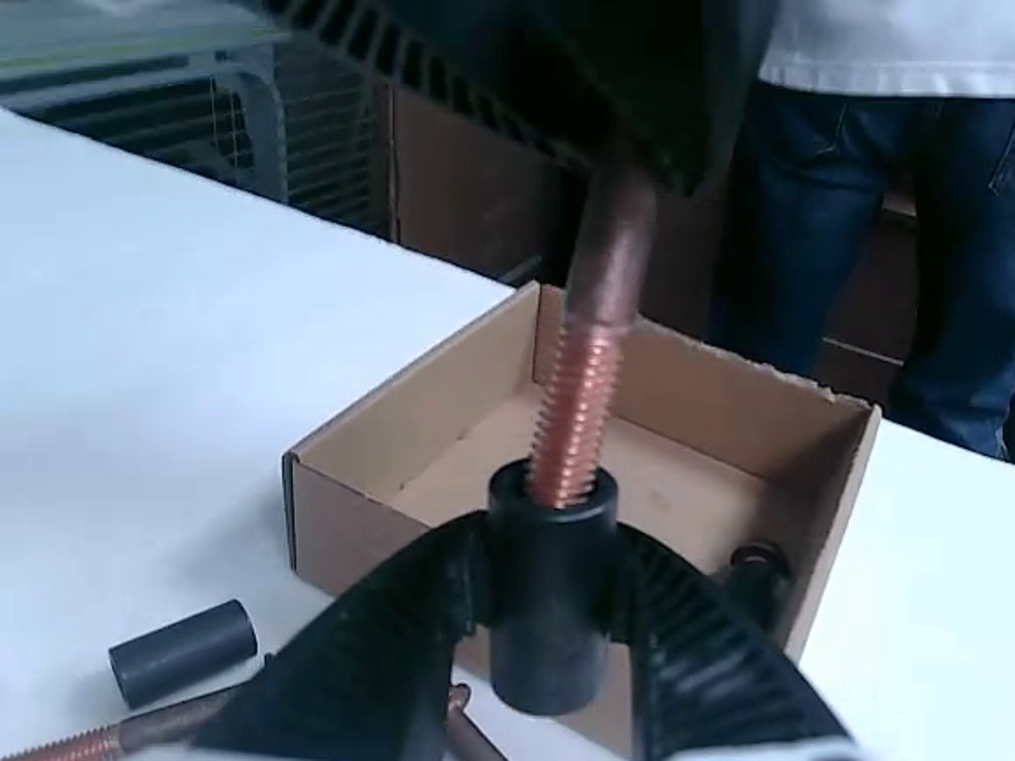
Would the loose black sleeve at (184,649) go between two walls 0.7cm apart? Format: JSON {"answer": false}
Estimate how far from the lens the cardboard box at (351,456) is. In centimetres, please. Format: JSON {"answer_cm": 27.9}
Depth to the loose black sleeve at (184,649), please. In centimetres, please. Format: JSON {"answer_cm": 22.5}
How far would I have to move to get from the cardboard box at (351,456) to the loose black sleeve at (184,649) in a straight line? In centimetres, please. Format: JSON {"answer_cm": 8.2}
